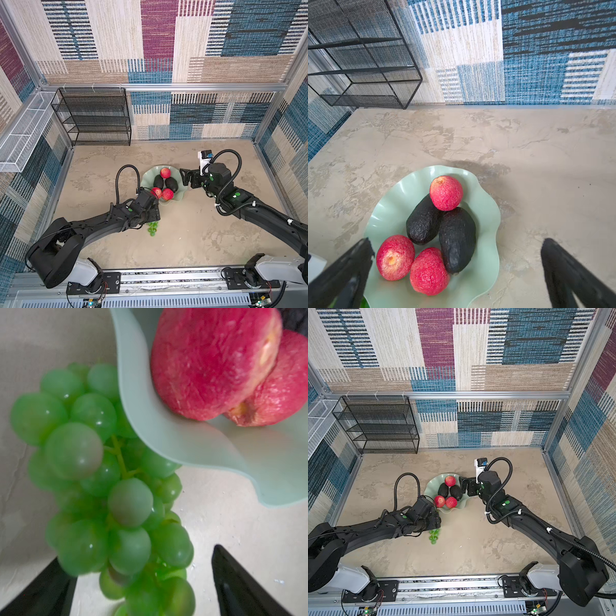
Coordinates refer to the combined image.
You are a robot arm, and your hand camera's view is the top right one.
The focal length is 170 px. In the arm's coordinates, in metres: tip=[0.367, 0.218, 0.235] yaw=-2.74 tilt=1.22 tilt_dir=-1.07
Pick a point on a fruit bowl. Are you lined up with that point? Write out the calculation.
Fruit bowl: pixel (389, 208)
Where the gripper would land if lowered straight down: (489, 289)
Gap right in the picture: about -0.174 m
Gap up in the picture: about 0.122 m
Picture right, in the arm's axes = (cos(yaw), sin(yaw)) = (cos(-2.74), sin(-2.74)) = (-0.920, -0.391)
Picture up, in the arm's axes = (-sin(yaw), cos(yaw)) = (0.391, -0.920)
Move = gap right * picture right + gap up * picture up = -0.174 * (-0.920, -0.391) + 0.122 * (0.391, -0.920) = (0.208, -0.044) m
New position = tip + move = (0.367, 0.218) + (0.208, -0.044) = (0.575, 0.174) m
Length of the move = sqrt(0.208^2 + (-0.044)^2) = 0.213 m
Lined up (within 0.02 m)? 0.213 >= 0.02, so no
